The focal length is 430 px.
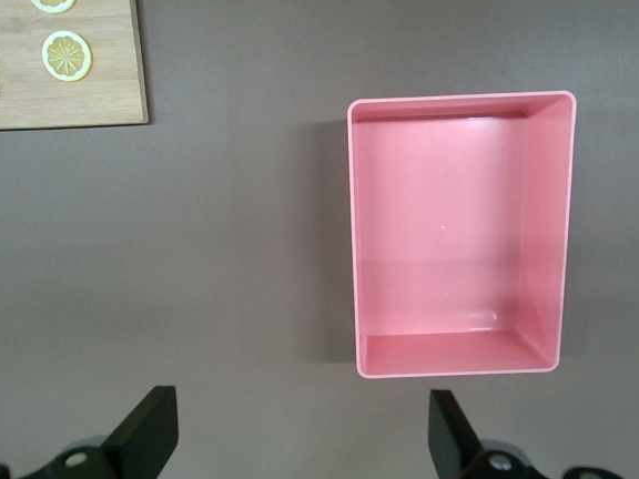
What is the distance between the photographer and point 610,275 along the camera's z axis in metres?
0.57

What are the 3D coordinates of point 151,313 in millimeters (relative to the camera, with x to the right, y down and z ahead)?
(-238, 105, 615)

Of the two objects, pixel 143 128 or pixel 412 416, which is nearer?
pixel 143 128

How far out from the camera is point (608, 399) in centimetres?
60.5

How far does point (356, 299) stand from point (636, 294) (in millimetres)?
403

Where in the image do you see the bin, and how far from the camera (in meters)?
(544, 218), 0.509 meters

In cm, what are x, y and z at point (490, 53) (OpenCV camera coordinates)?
(21.3, -23.2, 52.4)

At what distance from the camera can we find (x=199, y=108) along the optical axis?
557 millimetres

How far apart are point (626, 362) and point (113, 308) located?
73.5 cm

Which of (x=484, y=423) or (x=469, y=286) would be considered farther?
(x=484, y=423)

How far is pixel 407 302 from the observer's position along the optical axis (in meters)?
0.59

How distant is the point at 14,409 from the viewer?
656mm

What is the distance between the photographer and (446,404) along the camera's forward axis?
0.429 feet

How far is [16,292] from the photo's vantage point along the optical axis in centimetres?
61.8

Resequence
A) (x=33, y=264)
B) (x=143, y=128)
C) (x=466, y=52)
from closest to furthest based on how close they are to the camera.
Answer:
(x=466, y=52)
(x=143, y=128)
(x=33, y=264)

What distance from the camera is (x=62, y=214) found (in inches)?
23.35

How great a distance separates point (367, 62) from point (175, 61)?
9.52 inches

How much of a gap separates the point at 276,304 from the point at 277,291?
20 mm
